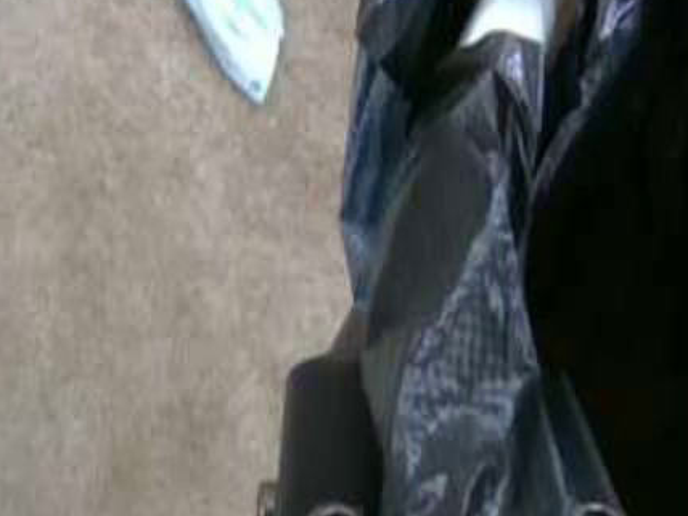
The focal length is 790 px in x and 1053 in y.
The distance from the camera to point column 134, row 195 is 0.51m.
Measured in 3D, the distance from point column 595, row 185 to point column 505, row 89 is 0.05m.
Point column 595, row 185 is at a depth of 0.16m.
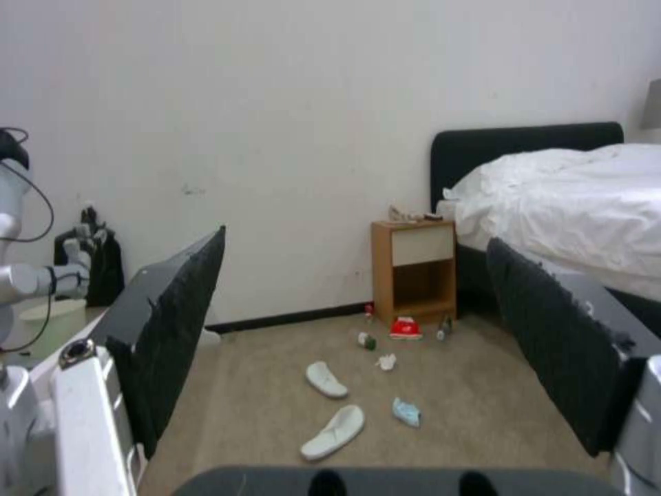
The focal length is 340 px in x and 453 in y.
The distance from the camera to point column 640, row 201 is 1.01m.
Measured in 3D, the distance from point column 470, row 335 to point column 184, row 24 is 1.95m.
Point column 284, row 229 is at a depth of 2.03m.
